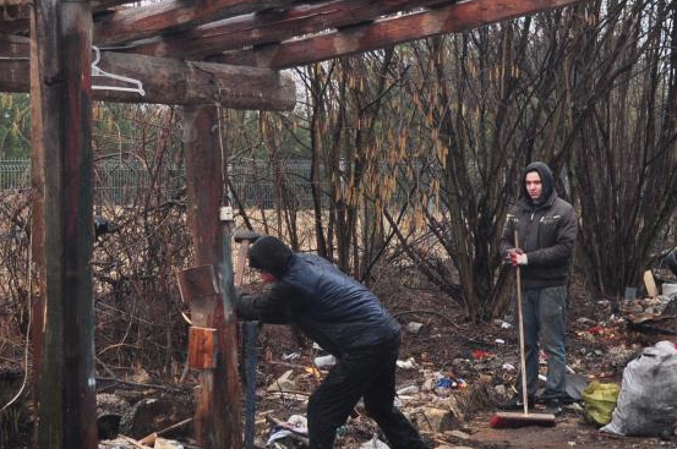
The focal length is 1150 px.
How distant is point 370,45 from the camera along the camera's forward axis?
23.5ft

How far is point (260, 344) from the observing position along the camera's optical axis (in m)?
11.7

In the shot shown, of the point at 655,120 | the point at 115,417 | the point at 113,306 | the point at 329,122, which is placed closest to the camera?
the point at 115,417

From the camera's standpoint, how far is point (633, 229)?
1518 centimetres

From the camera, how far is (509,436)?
929cm

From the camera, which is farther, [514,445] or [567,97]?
[567,97]

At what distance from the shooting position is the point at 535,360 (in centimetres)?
1043

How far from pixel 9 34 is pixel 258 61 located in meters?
1.73

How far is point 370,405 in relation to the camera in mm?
7829

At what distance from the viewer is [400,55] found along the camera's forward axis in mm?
12797

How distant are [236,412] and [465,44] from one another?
268 inches

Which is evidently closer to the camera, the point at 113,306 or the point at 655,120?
the point at 113,306

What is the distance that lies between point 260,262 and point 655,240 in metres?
9.68

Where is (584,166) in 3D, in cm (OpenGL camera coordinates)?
(323, 75, -1506)

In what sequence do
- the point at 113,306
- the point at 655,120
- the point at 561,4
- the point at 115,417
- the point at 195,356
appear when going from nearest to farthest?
the point at 561,4 → the point at 195,356 → the point at 115,417 → the point at 113,306 → the point at 655,120

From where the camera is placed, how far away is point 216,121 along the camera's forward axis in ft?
23.8

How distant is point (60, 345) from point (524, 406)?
5.45 m

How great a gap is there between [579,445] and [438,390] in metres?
1.55

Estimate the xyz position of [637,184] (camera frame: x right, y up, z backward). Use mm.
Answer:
(3950, 533, -15145)

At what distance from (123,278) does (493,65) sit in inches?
216

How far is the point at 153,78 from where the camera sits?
670 cm

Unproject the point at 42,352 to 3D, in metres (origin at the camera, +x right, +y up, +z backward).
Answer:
(-1.40, -0.61, -5.47)
